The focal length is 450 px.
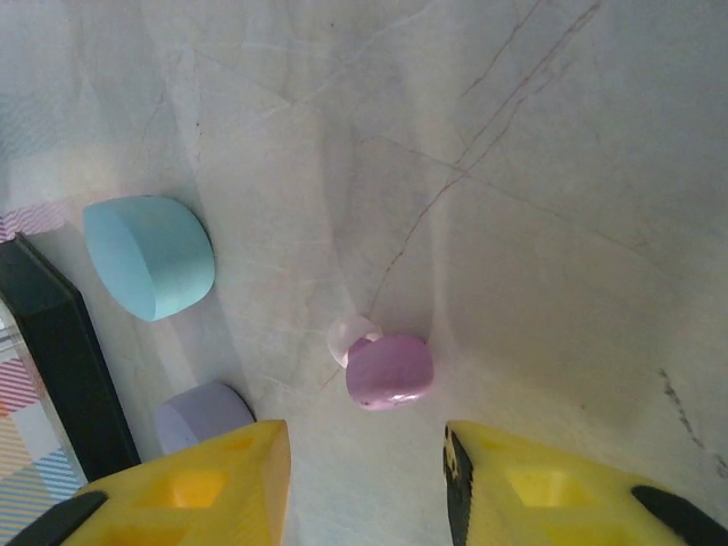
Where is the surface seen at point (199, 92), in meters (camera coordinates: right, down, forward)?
(-0.044, -0.051, 0.123)

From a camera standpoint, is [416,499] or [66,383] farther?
[66,383]

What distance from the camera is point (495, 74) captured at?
6.6cm

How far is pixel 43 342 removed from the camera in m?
0.329

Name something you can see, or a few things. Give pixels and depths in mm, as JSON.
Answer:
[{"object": "teal case", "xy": [151, 256], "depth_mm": 134}, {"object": "loose pink-purple earbud", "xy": [389, 370], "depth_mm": 89}]

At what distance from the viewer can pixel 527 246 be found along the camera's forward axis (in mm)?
72

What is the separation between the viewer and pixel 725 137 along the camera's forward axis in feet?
0.166

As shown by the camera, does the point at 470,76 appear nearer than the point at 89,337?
Yes

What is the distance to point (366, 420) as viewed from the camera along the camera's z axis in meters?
0.123

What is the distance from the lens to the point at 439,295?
8.9 centimetres

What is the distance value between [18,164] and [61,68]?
0.610 feet

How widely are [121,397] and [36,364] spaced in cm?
6.9

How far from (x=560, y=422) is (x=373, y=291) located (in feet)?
0.150

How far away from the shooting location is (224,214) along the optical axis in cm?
13.7

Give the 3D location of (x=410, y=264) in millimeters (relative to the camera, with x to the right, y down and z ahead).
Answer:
(11, -2, 92)

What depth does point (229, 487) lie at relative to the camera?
6.4 centimetres

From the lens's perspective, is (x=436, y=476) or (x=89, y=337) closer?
(x=436, y=476)

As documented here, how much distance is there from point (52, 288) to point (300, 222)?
0.323 meters
